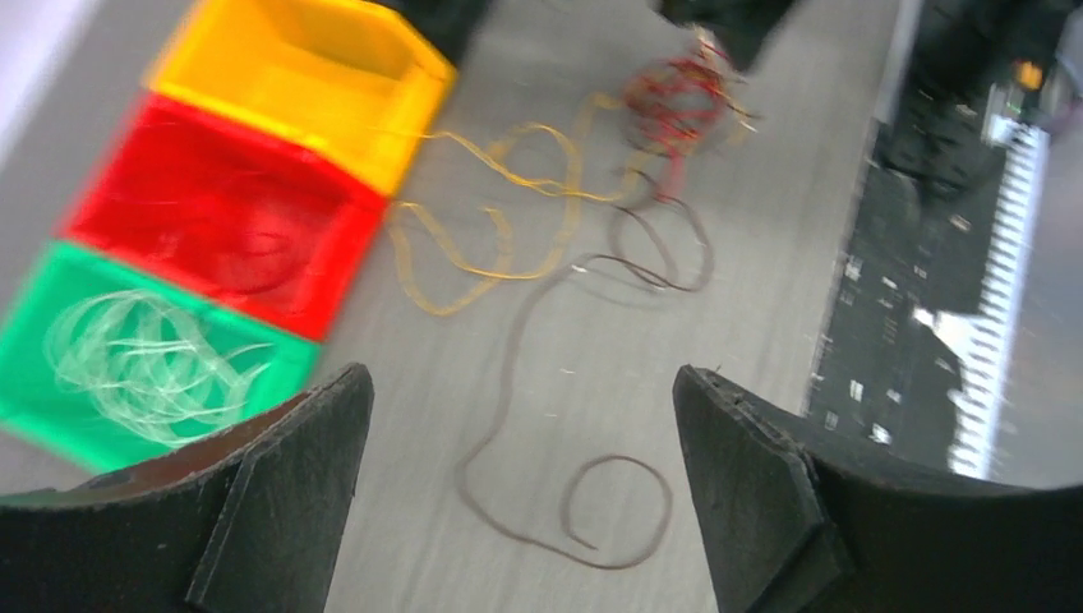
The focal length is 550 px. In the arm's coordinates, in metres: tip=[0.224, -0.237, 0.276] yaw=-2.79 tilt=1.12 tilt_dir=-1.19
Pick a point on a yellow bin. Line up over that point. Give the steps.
Yellow bin: at (313, 69)
Spot straight below the gripper: (554, 420)
Offset right in the picture ≈ -0.210 m
Offset up in the picture ≈ 0.302 m
Picture right, in the arm's axes = (cos(yaw), sin(yaw)) = (cos(-2.79), sin(-2.79)) = (-0.939, -0.344)
Picture up, in the arm's axes = (-sin(yaw), cos(yaw)) = (0.344, -0.939)
Move = offset right × picture right + offset up × picture up = -0.210 × (-0.939, -0.344) + 0.302 × (0.344, -0.939) = (0.301, -0.211) m
Goal = tip + move = (0.224, -0.237) + (0.301, -0.211) = (0.525, -0.448) m
Distance to move = √(0.301² + (-0.211)²) = 0.368 m
Lined up before the move (within 0.02 m)? 0.368 ≥ 0.02, so no
